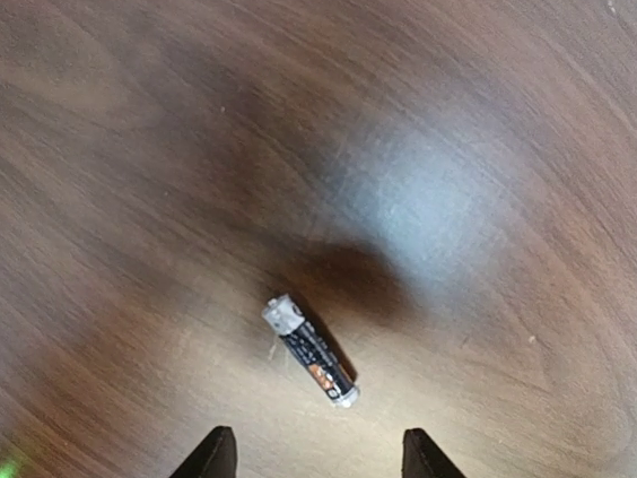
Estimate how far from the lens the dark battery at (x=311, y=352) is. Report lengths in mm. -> 112 mm
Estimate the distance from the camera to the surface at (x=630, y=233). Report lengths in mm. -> 115 mm
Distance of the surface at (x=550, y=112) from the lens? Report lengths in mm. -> 107 mm
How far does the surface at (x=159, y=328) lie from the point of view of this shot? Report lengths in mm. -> 121 mm
